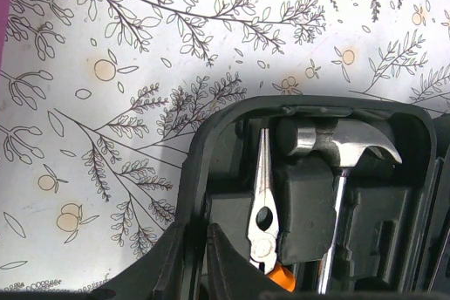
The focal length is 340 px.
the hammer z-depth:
17.0 centimetres
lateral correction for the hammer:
7.4 centimetres right
